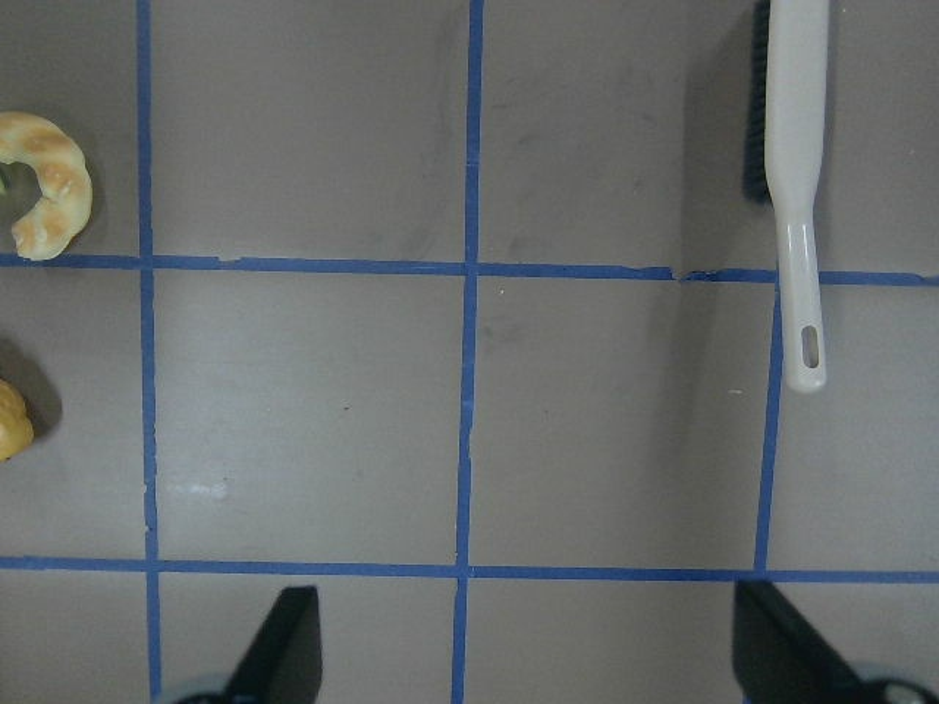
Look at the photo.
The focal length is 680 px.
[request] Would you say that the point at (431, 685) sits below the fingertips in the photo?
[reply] yes
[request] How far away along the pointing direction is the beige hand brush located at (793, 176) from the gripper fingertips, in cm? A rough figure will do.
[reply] 31
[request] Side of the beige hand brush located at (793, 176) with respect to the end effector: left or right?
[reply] right
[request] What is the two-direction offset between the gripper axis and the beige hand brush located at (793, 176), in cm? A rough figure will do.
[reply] 20 to the right, 14 up
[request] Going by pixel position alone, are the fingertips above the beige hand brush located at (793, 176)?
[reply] no
